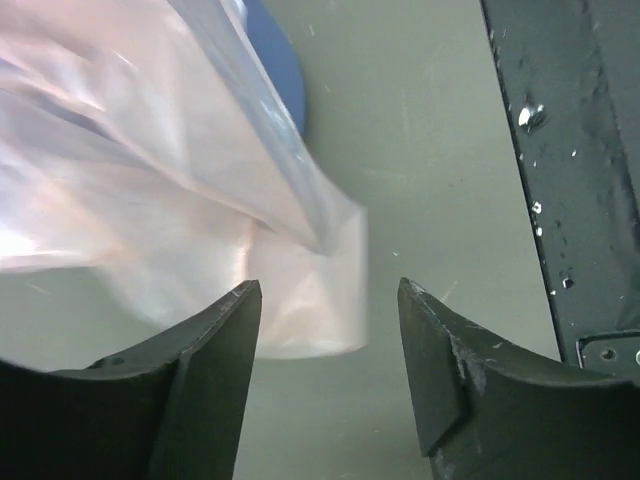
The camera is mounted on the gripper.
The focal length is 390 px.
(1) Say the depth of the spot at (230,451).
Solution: 10.7 cm.
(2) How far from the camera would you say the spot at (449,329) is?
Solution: 9.5 cm.
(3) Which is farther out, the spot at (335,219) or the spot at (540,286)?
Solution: The spot at (335,219).
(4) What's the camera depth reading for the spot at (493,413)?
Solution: 6.3 cm.
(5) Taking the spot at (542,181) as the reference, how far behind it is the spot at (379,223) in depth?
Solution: 4.8 cm.
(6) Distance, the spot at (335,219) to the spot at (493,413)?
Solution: 27.5 cm.
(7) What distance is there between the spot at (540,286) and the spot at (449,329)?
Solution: 22.5 cm.
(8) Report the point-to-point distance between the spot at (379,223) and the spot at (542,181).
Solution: 12.4 cm.
